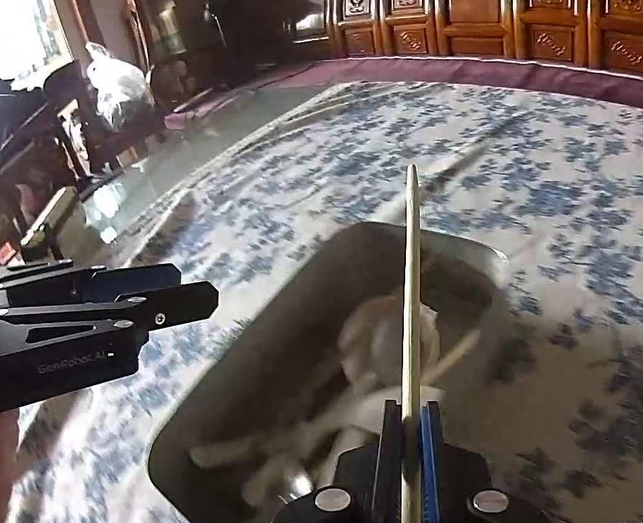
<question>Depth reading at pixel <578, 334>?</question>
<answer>about 22.5 cm</answer>
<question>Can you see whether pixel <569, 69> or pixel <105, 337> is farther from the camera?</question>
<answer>pixel <569, 69></answer>
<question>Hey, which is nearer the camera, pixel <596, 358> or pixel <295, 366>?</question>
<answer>pixel <596, 358></answer>
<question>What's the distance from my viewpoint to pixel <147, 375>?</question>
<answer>about 32.0 cm</answer>
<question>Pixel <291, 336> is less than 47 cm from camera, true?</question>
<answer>yes</answer>
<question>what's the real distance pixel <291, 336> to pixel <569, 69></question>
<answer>about 105.9 cm</answer>
